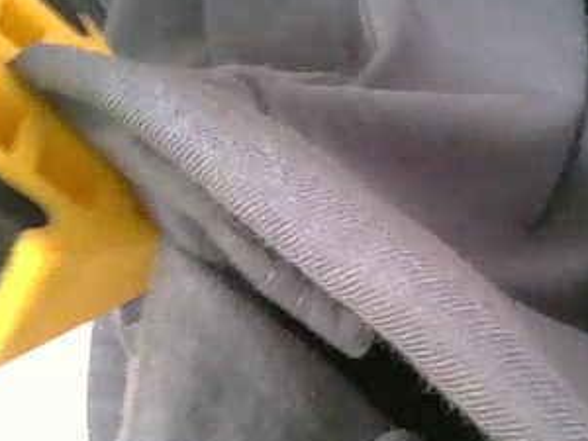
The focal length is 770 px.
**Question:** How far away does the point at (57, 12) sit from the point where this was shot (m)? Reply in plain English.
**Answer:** The range from the camera to the point at (57, 12) is 0.124m.

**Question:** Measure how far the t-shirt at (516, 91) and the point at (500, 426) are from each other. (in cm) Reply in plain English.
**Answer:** The estimated distance from the point at (500, 426) to the t-shirt at (516, 91) is 10.4cm.

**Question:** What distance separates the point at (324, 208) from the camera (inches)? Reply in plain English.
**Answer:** The point at (324, 208) sits 3.3in from the camera.

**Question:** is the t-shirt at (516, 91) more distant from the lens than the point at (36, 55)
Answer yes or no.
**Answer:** Yes.

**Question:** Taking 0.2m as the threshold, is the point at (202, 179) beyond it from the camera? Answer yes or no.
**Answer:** No.

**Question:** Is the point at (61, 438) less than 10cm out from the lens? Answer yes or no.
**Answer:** No.

